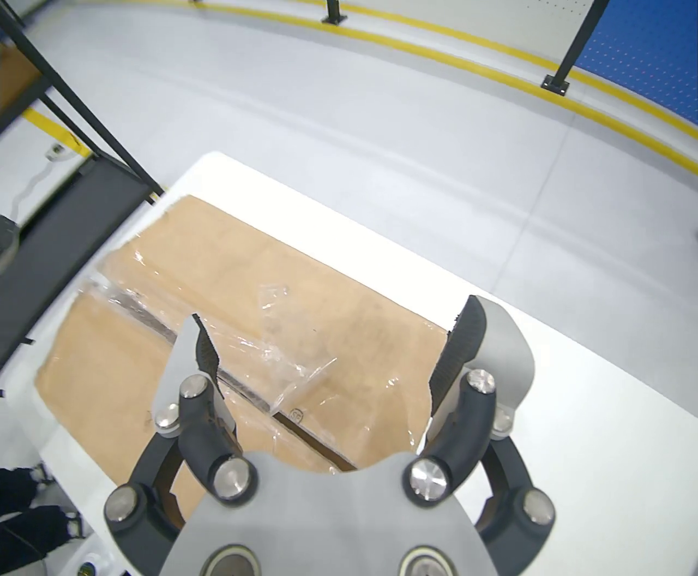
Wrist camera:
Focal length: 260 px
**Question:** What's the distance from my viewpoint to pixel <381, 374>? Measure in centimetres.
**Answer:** approximately 20.0 centimetres

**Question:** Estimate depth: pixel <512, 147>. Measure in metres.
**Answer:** approximately 1.246 metres

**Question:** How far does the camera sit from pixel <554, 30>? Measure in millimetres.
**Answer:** approximately 1178 millimetres

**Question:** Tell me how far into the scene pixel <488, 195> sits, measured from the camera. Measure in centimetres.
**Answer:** approximately 115.7 centimetres

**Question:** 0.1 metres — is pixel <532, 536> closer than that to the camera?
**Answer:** yes

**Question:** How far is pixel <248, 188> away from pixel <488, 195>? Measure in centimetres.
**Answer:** approximately 108.7 centimetres

